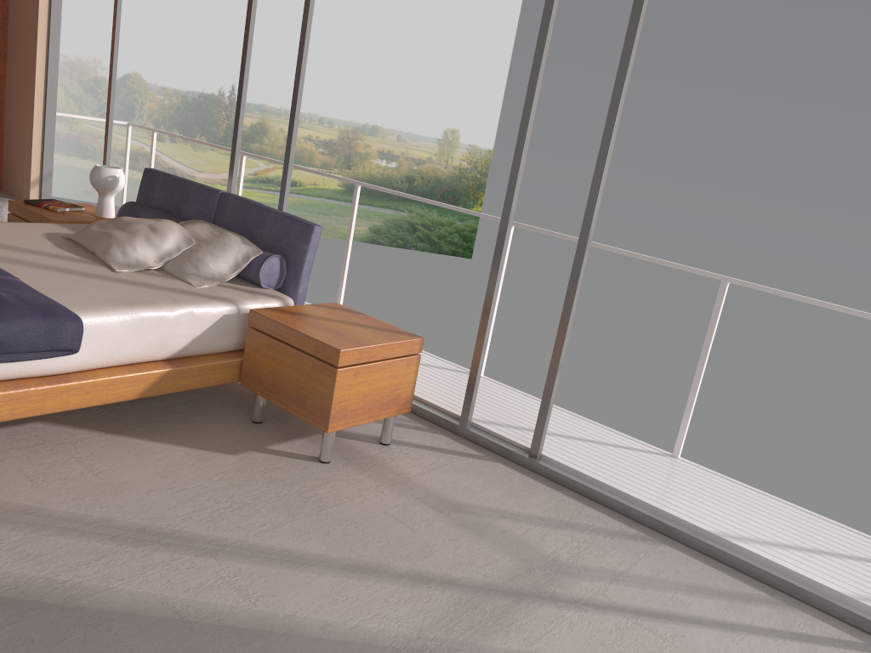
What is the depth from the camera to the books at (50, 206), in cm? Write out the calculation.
Opposite edges: (24, 200), (84, 210)
True span parallel to the image plane ≈ 42.1 cm
Span in the image = √((84 − 24)² + (210 − 200)²) = 61 px
Focal length ≈ 750 px
Depth = focal length × true span ÷ span in the image = 750 × 42.1 ÷ 61 = 517.6 cm
